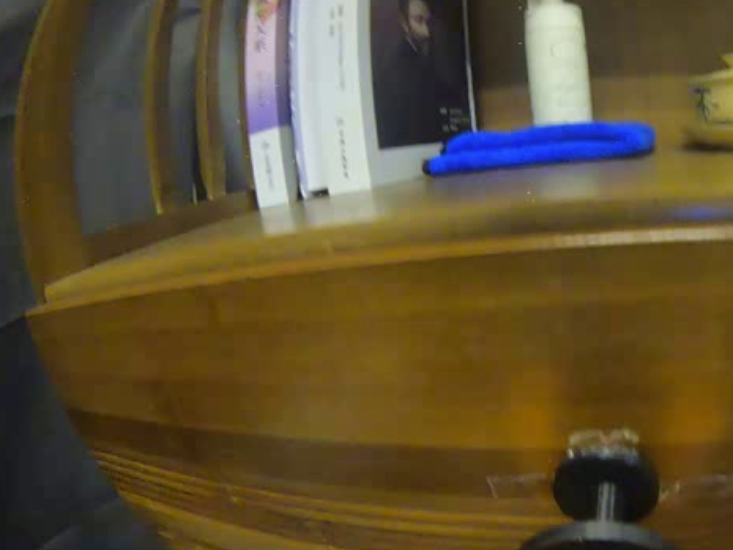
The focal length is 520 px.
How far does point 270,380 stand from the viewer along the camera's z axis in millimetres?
146

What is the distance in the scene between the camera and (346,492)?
0.489 feet

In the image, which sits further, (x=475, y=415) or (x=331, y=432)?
(x=331, y=432)

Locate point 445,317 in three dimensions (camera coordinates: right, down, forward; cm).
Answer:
(1.7, 1.1, 11.4)

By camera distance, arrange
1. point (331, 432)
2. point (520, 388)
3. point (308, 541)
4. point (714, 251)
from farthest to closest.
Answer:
point (308, 541), point (331, 432), point (520, 388), point (714, 251)

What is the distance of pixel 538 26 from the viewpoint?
1.062 feet

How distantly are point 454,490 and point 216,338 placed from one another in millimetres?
86

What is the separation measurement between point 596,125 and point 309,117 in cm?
18.7

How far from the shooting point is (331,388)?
0.446ft

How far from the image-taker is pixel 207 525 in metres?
0.205

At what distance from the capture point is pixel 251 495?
0.574 feet

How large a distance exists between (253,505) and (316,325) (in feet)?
0.326

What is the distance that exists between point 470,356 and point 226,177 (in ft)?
1.006

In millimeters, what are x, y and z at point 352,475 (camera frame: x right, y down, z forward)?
(-8, 66, 145)

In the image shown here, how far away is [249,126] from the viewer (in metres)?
0.379

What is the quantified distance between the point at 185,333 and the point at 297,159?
0.245 meters

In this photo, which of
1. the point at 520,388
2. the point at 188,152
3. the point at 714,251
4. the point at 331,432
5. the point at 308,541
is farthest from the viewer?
the point at 188,152

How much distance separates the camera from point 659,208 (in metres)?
0.090

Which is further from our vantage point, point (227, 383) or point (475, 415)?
point (227, 383)

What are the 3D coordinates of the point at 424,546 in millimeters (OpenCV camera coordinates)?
(11, 96, 143)

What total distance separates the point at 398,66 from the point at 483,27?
0.545 ft

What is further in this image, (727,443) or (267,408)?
(267,408)

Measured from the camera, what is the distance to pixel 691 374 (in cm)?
9.0
